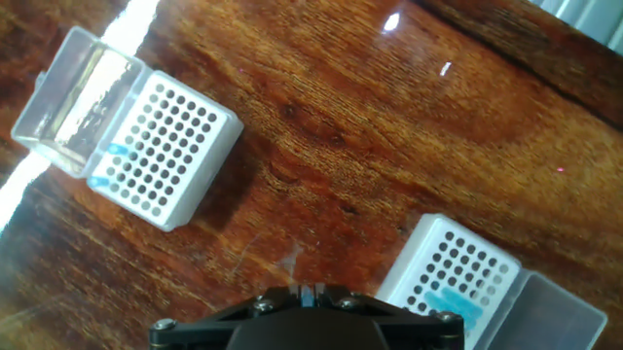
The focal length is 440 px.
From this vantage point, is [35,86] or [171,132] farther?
[35,86]

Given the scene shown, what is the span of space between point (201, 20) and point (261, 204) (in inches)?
7.72

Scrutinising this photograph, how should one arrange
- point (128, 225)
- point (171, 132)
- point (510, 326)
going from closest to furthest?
point (171, 132) < point (510, 326) < point (128, 225)

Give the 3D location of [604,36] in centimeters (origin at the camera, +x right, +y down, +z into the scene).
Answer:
(29.1, -13.5, 44.1)

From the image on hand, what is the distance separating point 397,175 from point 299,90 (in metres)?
0.130

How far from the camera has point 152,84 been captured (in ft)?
1.269

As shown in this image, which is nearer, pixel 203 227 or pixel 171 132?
pixel 171 132

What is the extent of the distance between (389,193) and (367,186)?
0.077 feet

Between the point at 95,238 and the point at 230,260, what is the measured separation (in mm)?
136

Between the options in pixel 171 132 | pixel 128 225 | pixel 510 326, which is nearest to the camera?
pixel 171 132

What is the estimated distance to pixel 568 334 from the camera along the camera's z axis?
0.417 metres

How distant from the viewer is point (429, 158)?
1.436 ft

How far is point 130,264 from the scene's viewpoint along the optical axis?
43.9 centimetres

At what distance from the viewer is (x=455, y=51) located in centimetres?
44.2

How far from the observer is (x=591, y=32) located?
1.449 ft

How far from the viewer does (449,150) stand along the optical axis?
17.25 inches

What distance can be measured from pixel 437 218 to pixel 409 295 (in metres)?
0.071

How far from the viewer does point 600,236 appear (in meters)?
0.432

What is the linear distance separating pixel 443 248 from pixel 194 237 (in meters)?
0.238

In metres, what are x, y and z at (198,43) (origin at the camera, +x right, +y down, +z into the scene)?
(-0.118, -0.129, 0.446)

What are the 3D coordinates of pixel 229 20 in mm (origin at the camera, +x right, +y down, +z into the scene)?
(-86, -152, 447)

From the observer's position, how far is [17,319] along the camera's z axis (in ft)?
1.438

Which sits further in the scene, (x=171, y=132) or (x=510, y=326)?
(x=510, y=326)
